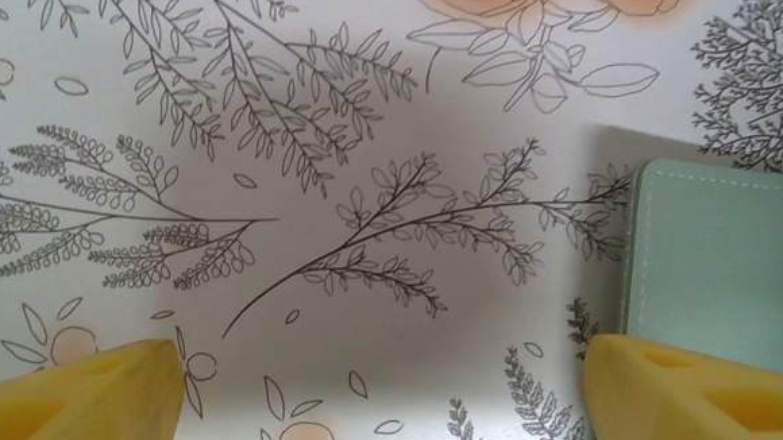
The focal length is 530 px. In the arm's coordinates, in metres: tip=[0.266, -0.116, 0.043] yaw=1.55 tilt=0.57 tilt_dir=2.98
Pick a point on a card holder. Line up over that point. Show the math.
Card holder: pixel (721, 249)
Where the gripper would land: (373, 327)
Offset right in the image ≈ 0.080 m
Offset up in the image ≈ 0.017 m
Image right, in the arm's axes = (cos(yaw), sin(yaw)) = (cos(1.55), sin(1.55)) = (0.021, 1.000)
Image up, in the arm's axes = (-sin(yaw), cos(yaw)) = (-1.000, 0.021)
Move = offset right × image right + offset up × image up = 0.080 × (0.021, 1.000) + 0.017 × (-1.000, 0.021) = (-0.015, 0.080) m
Goal = tip + move = (0.266, -0.116) + (-0.015, 0.080) = (0.251, -0.036) m
Distance to move = √((-0.015)² + 0.080²) = 0.081 m
Lined up to begin with (within 0.02 m)? 0.081 ≥ 0.02, so no
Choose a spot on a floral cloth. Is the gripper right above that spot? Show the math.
Floral cloth: pixel (211, 289)
Where the gripper would land: (373, 327)
Offset right in the image ≈ -0.038 m
Offset up in the image ≈ 0.009 m
Image right, in the arm's axes = (cos(yaw), sin(yaw)) = (cos(1.55), sin(1.55)) = (0.021, 1.000)
Image up, in the arm's axes = (-sin(yaw), cos(yaw)) = (-1.000, 0.021)
Move = offset right × image right + offset up × image up = -0.038 × (0.021, 1.000) + 0.009 × (-1.000, 0.021) = (-0.010, -0.038) m
Goal = tip + move = (0.266, -0.116) + (-0.010, -0.038) = (0.256, -0.154) m
Distance to move = √((-0.010)² + (-0.038)²) = 0.039 m
Lined up (within 0.02 m)? 0.039 ≥ 0.02, so no
